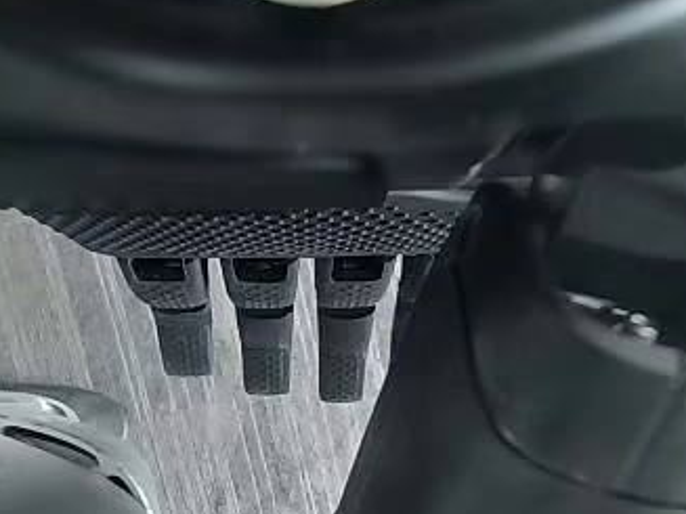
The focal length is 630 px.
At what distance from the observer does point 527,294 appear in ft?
0.169

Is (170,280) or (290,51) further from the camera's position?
(170,280)

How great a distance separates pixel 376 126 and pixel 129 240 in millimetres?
60

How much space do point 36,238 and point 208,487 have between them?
27.1cm

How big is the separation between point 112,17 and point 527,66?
0.029 meters

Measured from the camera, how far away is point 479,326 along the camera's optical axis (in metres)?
0.054

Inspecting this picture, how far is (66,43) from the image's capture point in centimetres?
4.3

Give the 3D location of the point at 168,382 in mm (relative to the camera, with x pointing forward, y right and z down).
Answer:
(562, -159, 114)

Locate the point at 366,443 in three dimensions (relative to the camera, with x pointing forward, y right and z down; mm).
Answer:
(69, 3, 21)

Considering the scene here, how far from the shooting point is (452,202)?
0.195 feet

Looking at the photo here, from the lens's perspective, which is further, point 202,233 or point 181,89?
point 202,233

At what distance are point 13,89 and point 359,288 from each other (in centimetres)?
8.9

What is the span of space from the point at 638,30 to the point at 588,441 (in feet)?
0.100

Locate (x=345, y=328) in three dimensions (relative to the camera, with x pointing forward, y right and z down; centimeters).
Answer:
(14.6, 0.0, 1.7)

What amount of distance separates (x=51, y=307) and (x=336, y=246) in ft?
1.661

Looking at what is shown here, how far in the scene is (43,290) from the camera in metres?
0.532

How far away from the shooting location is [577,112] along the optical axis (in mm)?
53

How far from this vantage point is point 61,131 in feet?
0.146

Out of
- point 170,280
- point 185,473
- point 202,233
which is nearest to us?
point 202,233

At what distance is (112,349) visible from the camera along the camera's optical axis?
1.789 feet

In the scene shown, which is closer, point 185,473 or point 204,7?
point 204,7

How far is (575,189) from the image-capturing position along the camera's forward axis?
5.2cm

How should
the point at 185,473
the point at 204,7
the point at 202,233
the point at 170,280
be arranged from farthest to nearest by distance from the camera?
the point at 185,473, the point at 170,280, the point at 202,233, the point at 204,7
